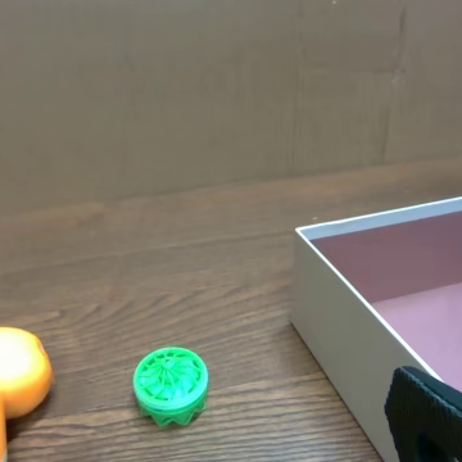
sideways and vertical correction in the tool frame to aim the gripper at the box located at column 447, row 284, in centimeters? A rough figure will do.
23 centimeters right, 13 centimeters down
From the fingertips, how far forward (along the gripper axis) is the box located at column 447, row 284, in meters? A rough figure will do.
0.24 meters
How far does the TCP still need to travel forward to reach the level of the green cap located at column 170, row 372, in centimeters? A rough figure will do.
14 centimeters
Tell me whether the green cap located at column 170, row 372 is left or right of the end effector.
left
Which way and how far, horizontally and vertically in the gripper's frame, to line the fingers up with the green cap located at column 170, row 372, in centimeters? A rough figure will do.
1 centimeter left / 14 centimeters down
